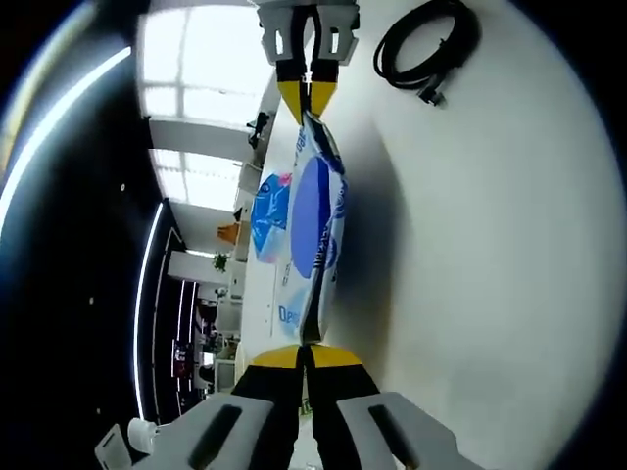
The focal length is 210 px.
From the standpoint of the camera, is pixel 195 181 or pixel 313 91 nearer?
pixel 313 91

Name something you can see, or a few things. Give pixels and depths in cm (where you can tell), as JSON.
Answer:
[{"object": "blue wipes pack", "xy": [318, 220], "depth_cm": 14.9}, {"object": "white table", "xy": [490, 245]}, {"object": "black cable", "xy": [426, 44]}]

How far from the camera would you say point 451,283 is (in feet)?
0.288

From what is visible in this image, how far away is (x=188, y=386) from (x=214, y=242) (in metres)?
3.790

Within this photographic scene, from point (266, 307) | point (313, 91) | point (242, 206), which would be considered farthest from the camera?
point (242, 206)

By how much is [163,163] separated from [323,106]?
4.167 meters

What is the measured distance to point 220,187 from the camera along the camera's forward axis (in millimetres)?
3735

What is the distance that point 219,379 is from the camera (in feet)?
6.860

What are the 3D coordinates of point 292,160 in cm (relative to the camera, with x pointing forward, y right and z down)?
(48.3, -4.2, -21.9)

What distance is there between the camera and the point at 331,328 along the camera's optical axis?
190 mm

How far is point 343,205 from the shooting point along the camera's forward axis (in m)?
0.126

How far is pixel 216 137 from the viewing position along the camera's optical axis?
8.337 ft

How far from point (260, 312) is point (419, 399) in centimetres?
49.2

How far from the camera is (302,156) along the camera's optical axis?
181 millimetres

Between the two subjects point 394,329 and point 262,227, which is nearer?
point 394,329

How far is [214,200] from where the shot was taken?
412.3 cm

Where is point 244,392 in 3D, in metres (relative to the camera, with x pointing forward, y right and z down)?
(0.061, -0.024, 0.054)

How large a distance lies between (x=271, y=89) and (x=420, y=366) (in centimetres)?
268.0
